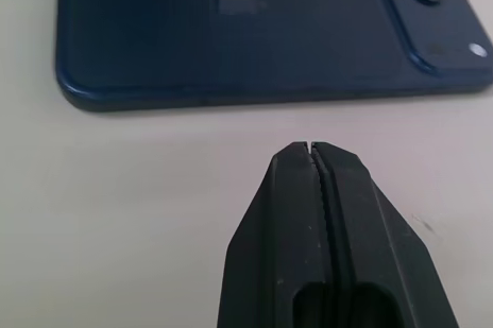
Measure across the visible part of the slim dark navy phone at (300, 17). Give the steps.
Real size ~ 20.1 cm
Edges: (57, 17), (476, 17)
Apparent size = 476 - 57 = 419 px
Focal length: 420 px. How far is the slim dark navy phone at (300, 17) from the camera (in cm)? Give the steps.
Distance = focal length * real size / apparent size = 420 * 20.1 / 419 = 20.1 cm
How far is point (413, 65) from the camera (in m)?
0.198
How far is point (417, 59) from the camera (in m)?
0.199
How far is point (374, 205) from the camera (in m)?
0.071
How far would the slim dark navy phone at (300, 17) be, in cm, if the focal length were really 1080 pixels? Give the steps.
Distance = focal length * real size / apparent size = 1080 * 20.1 / 419 = 51.8 cm
